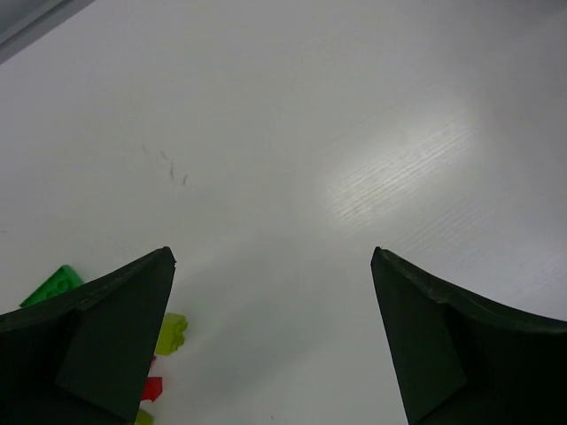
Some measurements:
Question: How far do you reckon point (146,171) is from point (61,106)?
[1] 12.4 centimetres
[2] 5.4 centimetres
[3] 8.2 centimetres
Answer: 1

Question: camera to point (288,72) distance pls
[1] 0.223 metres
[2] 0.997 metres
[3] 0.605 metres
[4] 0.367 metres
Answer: 4

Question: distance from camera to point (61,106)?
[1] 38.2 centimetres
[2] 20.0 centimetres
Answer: 1

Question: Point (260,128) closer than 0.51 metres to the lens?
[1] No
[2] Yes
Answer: 2

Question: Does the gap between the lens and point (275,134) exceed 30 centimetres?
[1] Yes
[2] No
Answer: 1

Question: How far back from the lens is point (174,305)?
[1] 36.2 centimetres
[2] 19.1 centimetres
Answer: 1

